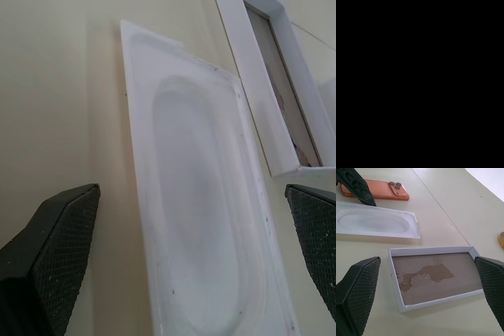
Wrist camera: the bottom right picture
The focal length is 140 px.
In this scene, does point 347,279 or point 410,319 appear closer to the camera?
point 347,279

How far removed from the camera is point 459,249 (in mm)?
288

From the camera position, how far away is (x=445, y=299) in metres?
0.201

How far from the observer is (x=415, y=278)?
21.5 centimetres

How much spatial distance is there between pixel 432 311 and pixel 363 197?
9.44 inches

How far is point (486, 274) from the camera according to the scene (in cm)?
8.7

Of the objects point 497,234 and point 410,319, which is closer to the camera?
point 410,319

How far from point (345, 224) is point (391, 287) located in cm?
14.5

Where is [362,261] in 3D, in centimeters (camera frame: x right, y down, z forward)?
(-3.5, 0.6, 8.2)

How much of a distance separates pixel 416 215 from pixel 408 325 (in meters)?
0.255

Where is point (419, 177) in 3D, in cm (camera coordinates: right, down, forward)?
(-0.1, -28.7, 53.1)

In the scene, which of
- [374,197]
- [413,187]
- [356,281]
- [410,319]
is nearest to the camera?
[356,281]

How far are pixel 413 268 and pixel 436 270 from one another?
0.040 metres

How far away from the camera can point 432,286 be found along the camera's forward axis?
21.5cm

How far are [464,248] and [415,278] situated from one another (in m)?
0.136

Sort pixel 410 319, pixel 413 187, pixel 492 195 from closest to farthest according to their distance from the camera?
pixel 410 319, pixel 413 187, pixel 492 195

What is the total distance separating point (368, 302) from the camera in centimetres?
7.5

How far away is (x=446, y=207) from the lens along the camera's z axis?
0.426m

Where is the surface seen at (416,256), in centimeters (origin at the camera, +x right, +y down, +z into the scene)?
(-0.5, 0.8, 24.8)

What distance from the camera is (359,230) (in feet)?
0.799

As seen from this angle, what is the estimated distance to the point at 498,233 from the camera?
41.4cm

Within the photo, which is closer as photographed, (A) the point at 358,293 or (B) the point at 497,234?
(A) the point at 358,293

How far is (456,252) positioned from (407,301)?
15.4 cm
